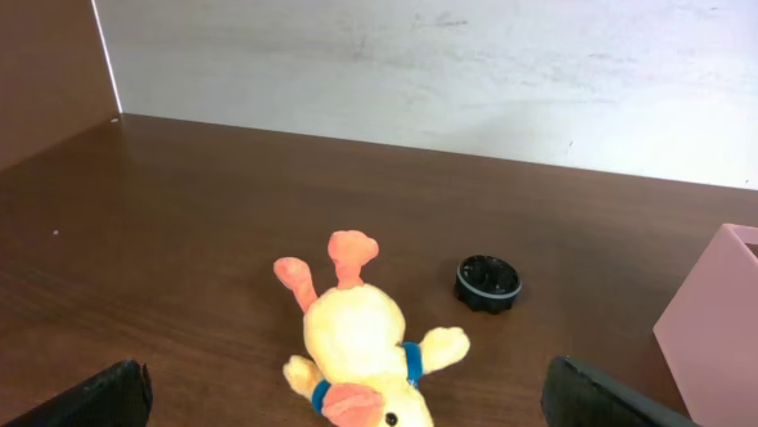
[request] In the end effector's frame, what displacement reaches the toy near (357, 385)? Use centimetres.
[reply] 0.5 cm right, 10.4 cm down and 9.8 cm forward
